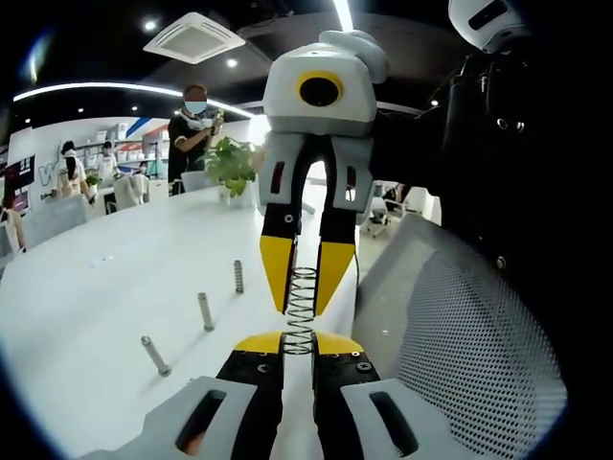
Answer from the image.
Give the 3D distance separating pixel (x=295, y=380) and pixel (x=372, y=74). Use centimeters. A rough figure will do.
around 29 cm
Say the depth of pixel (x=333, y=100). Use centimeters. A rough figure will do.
around 10 cm
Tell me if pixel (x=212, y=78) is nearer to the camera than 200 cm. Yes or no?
no
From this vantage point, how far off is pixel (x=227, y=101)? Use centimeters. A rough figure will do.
around 431 cm
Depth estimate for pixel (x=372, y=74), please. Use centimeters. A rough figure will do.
around 10 cm
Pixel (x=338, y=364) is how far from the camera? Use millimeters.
around 69 mm
